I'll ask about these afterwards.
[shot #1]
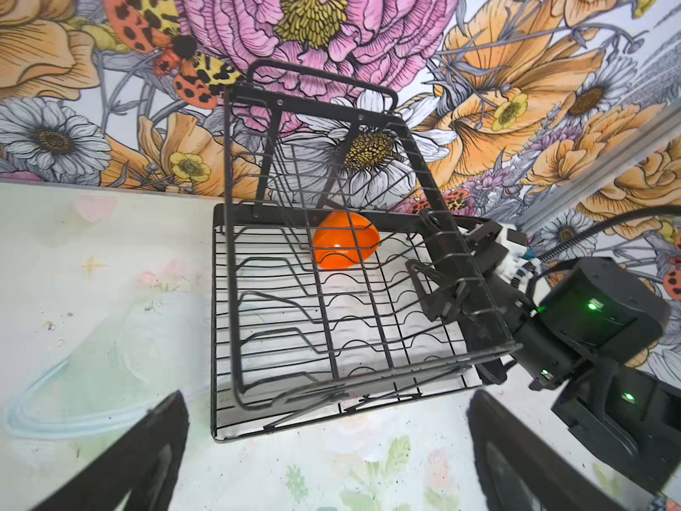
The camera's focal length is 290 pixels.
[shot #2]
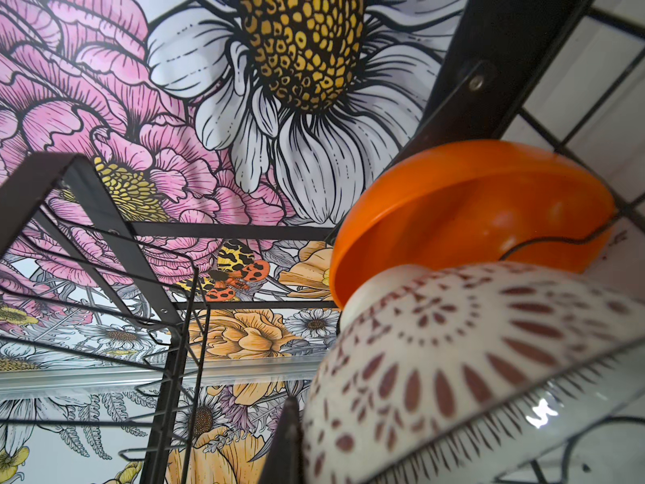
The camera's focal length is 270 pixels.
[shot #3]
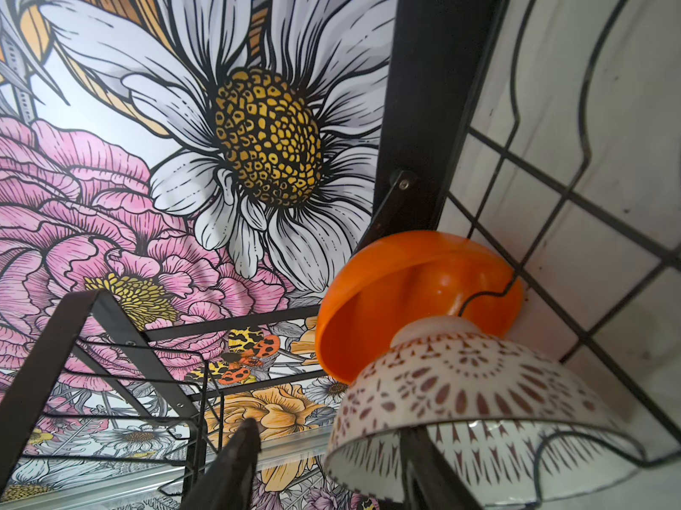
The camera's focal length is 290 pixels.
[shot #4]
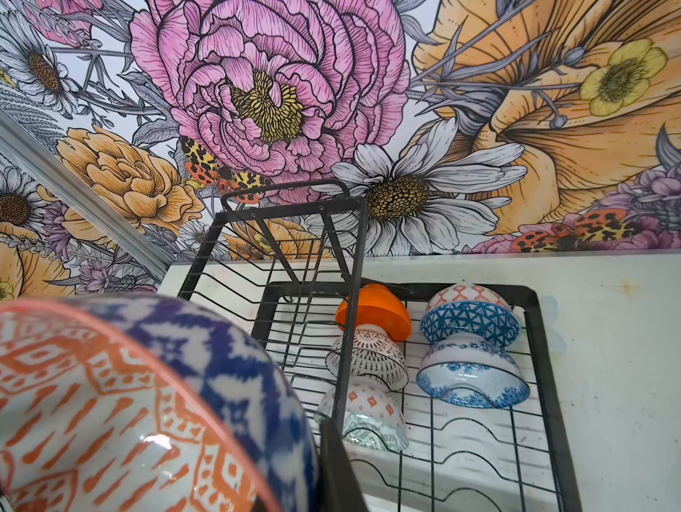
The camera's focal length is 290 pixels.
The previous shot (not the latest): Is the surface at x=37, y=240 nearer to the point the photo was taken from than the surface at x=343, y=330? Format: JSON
{"answer": false}
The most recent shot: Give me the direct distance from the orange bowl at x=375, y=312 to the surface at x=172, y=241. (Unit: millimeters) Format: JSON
{"answer_mm": 561}
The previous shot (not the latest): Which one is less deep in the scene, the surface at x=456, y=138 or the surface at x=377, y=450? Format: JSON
{"answer": "surface at x=377, y=450"}
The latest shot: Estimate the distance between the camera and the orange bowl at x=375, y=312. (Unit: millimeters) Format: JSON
{"answer_mm": 403}
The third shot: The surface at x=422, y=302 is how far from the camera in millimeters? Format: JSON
{"answer_mm": 182}
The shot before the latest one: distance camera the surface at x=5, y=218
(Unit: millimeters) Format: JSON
{"answer_mm": 210}
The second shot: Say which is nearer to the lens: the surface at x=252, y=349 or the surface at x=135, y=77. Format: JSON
{"answer": "surface at x=135, y=77"}
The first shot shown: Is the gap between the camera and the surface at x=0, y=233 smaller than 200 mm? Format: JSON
{"answer": false}
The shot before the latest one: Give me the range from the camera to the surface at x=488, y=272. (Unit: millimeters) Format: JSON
{"answer_mm": 148}
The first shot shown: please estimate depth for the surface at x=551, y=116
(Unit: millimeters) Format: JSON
{"answer_mm": 526}
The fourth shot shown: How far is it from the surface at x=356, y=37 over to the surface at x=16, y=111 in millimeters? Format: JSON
{"answer_mm": 573}
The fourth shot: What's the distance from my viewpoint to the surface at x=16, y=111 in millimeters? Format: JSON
{"answer_mm": 433}
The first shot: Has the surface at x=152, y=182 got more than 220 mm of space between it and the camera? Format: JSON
{"answer": true}
